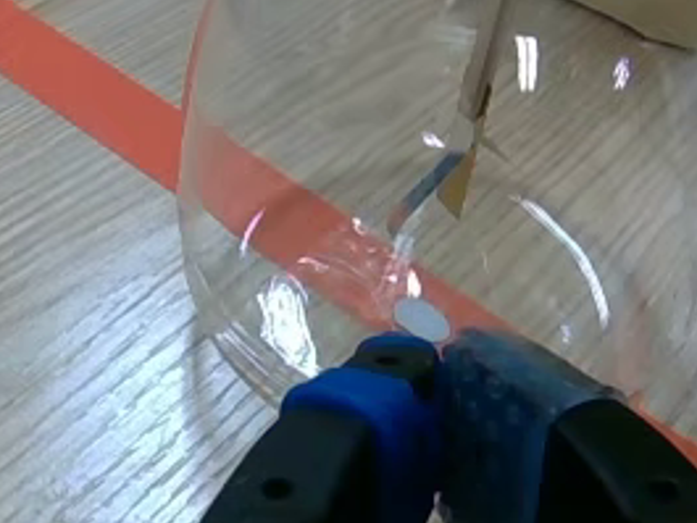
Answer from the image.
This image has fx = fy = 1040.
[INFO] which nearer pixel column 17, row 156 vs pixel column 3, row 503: Pixel column 3, row 503.
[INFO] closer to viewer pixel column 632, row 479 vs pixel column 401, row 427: Pixel column 632, row 479.
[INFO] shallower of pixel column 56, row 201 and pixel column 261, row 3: Pixel column 261, row 3.
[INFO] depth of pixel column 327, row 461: 10 cm.
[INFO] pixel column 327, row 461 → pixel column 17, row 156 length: 15 cm.
